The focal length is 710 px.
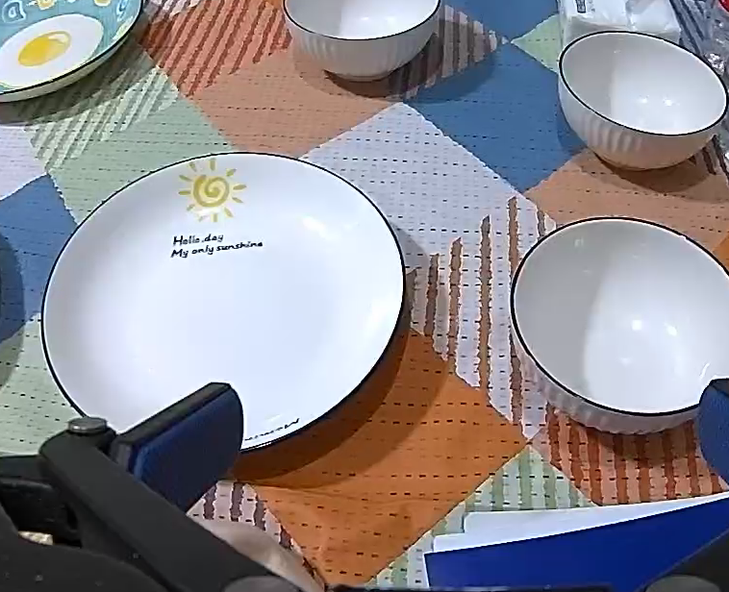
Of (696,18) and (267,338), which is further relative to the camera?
(696,18)

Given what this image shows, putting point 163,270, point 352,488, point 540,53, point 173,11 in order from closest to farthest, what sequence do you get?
point 352,488 → point 163,270 → point 540,53 → point 173,11

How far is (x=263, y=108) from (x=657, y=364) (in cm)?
32.6

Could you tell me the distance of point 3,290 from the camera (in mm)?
411

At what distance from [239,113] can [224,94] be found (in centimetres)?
2.9

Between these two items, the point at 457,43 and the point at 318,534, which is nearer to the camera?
the point at 318,534

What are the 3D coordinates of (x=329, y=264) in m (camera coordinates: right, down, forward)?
(-0.020, -0.017, 0.404)

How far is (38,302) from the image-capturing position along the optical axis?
0.41 m

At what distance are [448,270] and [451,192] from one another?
64mm

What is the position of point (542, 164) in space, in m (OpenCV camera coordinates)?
(0.119, -0.087, 0.463)

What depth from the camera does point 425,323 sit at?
1.281 ft

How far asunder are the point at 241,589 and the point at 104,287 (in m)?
0.36

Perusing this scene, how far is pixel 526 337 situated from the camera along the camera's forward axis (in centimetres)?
33.7

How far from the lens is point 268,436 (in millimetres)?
329

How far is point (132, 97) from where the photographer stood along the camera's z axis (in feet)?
1.72

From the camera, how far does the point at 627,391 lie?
0.35m

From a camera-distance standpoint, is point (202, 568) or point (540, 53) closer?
point (202, 568)

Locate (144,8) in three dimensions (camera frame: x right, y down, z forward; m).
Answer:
(-0.212, -0.260, 0.607)

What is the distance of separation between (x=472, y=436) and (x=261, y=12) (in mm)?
426

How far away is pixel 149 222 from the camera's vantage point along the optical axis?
1.382 feet

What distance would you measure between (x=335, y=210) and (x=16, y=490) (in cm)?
33.6

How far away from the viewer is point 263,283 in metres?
0.41

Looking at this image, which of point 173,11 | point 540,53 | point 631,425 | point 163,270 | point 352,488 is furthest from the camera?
point 173,11
